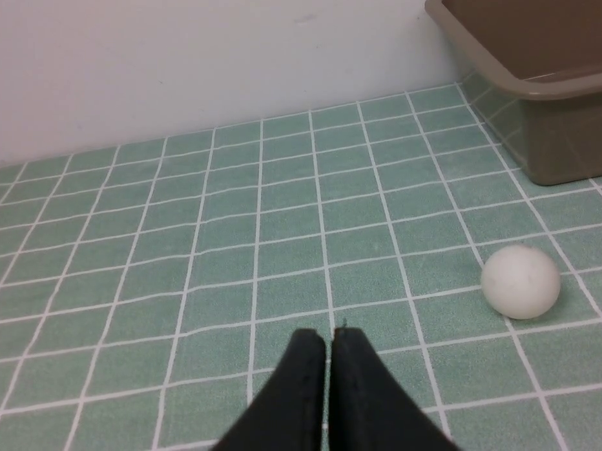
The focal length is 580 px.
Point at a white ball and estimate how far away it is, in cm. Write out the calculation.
Location: (520, 272)
Endpoints: (520, 244), (520, 319)
Size in the image = 319 − 244 = 75 px
Real size ≈ 3.9 cm
Depth = focal length × real size / size in the image = 580 × 3.9 / 75 = 30.2 cm
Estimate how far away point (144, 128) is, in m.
0.557
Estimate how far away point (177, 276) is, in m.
0.391
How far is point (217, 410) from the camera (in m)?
0.300
